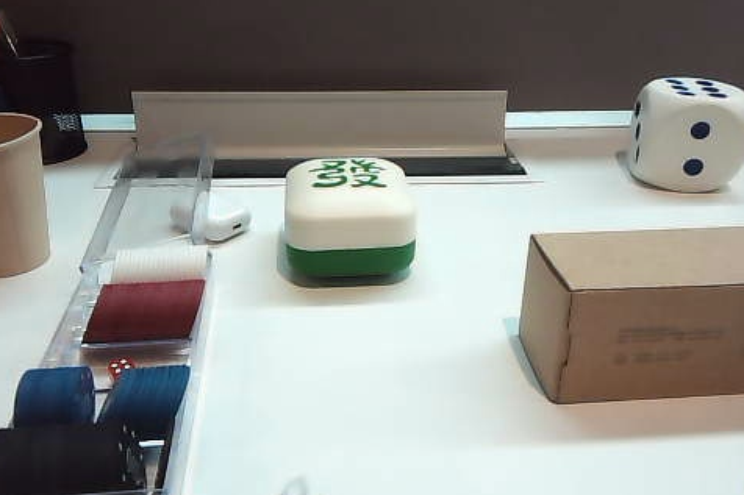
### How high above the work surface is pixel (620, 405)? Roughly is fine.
approx. 0 inches

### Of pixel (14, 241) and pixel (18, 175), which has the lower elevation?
pixel (14, 241)

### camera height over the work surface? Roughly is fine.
approx. 9 inches

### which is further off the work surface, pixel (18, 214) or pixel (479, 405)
pixel (18, 214)

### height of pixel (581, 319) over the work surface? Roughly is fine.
approx. 2 inches

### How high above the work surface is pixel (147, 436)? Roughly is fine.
approx. 1 inch

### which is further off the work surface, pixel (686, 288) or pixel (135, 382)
pixel (686, 288)

